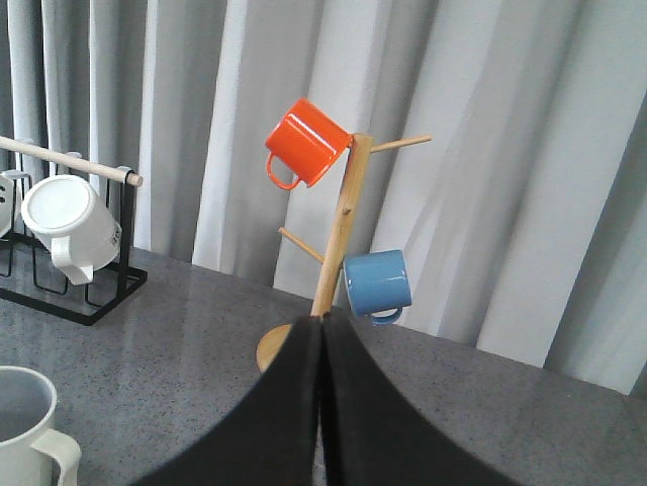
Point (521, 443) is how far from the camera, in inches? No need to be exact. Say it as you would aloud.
Twenty-two inches
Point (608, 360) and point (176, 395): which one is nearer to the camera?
Point (176, 395)
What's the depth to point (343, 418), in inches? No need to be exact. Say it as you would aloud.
Three inches
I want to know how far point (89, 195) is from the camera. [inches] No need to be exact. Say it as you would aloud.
Twenty-two inches
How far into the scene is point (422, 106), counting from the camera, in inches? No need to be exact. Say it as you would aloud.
Twenty-five inches
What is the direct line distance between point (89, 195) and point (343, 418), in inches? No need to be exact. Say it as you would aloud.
Twenty-one inches
